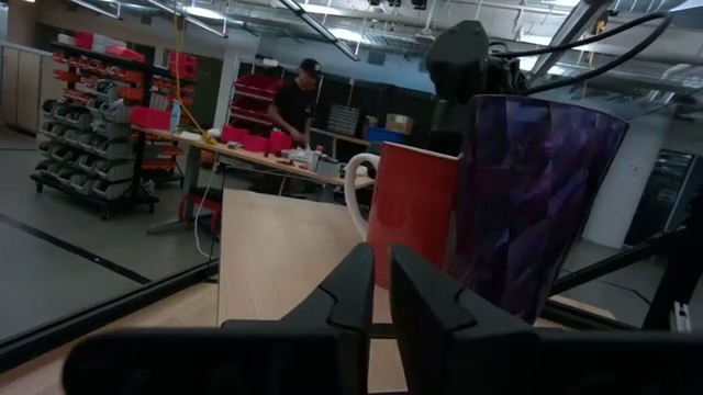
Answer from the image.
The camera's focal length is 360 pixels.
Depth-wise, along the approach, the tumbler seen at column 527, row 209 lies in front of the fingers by 9 cm.
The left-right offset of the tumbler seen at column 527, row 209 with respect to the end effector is 9 cm right.
